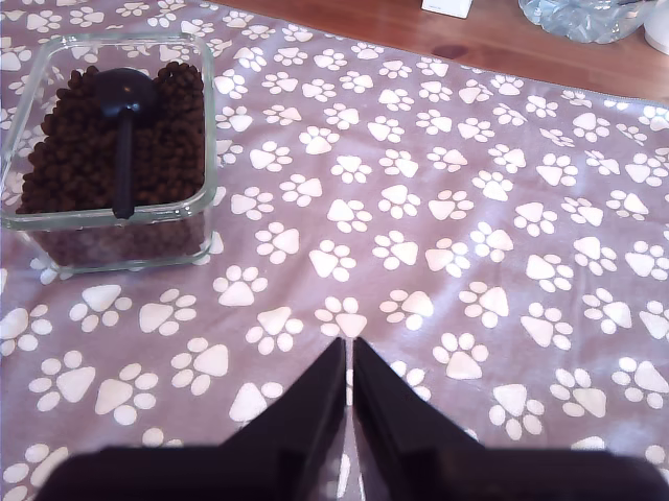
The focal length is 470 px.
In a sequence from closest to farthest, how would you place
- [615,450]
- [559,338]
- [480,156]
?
1. [615,450]
2. [559,338]
3. [480,156]

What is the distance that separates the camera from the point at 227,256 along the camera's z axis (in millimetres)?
313

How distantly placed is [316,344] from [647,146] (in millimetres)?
350

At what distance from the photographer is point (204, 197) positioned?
0.262 m

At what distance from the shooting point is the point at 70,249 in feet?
0.900

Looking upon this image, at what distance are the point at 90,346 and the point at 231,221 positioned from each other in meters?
0.117

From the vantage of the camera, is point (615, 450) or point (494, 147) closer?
point (615, 450)

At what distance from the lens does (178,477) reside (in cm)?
5.3

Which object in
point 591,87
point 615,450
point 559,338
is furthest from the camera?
point 591,87

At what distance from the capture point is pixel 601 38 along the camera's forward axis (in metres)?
0.525

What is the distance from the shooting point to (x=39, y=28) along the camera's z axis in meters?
0.458

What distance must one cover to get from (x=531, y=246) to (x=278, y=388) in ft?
0.664

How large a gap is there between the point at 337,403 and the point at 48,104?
32.2cm

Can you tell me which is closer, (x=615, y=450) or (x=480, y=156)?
(x=615, y=450)

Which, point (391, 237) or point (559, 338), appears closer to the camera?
point (559, 338)

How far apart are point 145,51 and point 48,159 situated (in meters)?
0.124

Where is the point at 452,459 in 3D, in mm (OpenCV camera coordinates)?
(13, 24, 56)

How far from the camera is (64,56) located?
344 mm

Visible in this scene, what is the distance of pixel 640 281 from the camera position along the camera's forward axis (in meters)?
0.325

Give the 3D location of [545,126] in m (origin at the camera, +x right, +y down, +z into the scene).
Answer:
(0.182, -0.113, 0.427)

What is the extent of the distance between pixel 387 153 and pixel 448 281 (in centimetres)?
13.0

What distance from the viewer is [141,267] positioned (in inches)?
11.89

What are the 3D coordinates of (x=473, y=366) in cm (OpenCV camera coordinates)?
(7.7, 6.7, 27.7)
